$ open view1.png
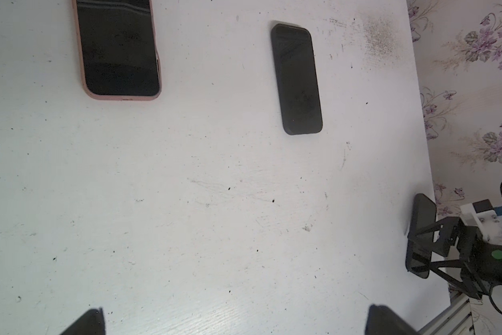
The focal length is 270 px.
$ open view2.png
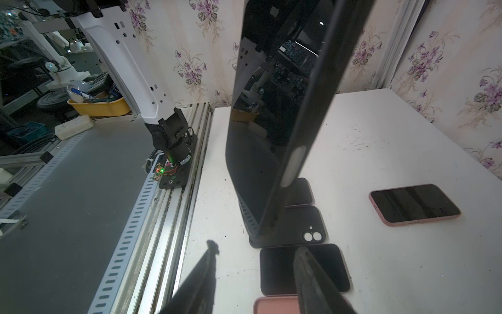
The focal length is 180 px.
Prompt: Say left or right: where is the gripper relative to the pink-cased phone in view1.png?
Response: right

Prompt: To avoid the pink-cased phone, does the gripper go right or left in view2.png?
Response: left

